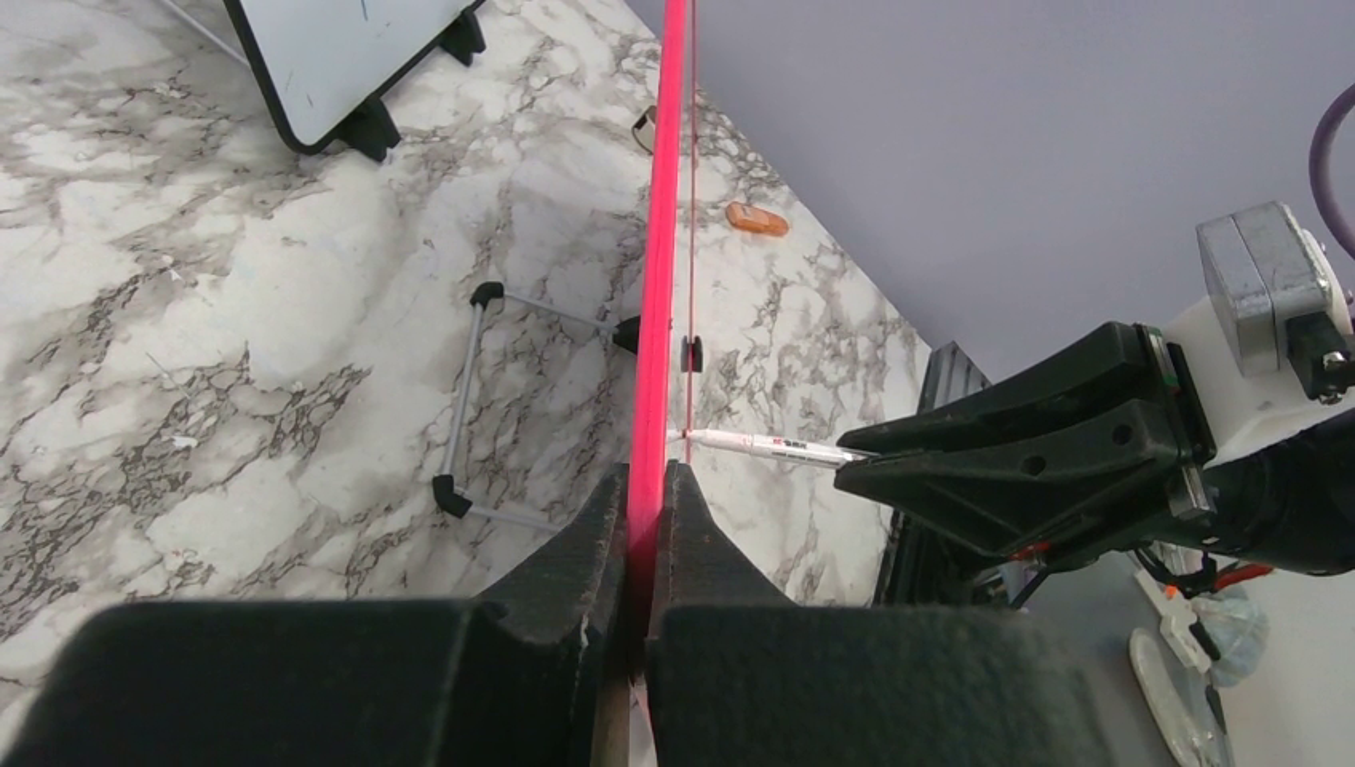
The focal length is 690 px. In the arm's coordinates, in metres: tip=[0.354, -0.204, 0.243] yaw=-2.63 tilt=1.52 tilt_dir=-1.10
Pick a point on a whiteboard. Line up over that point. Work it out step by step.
Whiteboard: at (326, 47)
Where the gripper would land: (354, 691)
Gap right in the picture ≈ -0.116 m
Gap up in the picture ≈ 0.306 m
Picture right, in the arm's axes = (cos(yaw), sin(yaw)) = (cos(-2.63), sin(-2.63)) = (-0.872, -0.490)
Picture up, in the arm's axes = (-sin(yaw), cos(yaw)) = (0.490, -0.872)
Move = gap right · picture right + gap up · picture up = -0.116 · (-0.872, -0.490) + 0.306 · (0.490, -0.872) = (0.251, -0.210) m
New position = tip + move = (0.354, -0.204) + (0.251, -0.210) = (0.605, -0.414) m
Length of the move = √(0.251² + (-0.210)²) = 0.327 m
Lined up before moving (within 0.02 m)? 0.327 ≥ 0.02, so no
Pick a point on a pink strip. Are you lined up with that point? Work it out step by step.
Pink strip: at (655, 307)
Where the gripper would land: (354, 691)
Gap right in the picture ≈ -0.019 m (measured in the arm's xy plane; from this camera angle, the point appears right of the landing spot)
Gap up in the picture ≈ 0.017 m
Picture right, in the arm's axes = (cos(yaw), sin(yaw)) = (cos(-2.63), sin(-2.63)) = (-0.872, -0.490)
Picture up, in the arm's axes = (-sin(yaw), cos(yaw)) = (0.490, -0.872)
Move = gap right · picture right + gap up · picture up = -0.019 · (-0.872, -0.490) + 0.017 · (0.490, -0.872) = (0.025, -0.006) m
New position = tip + move = (0.354, -0.204) + (0.025, -0.006) = (0.379, -0.210) m
Length of the move = √(0.025² + (-0.006)²) = 0.026 m
Lined up (within 0.02 m)? 0.026 ≥ 0.02, so no
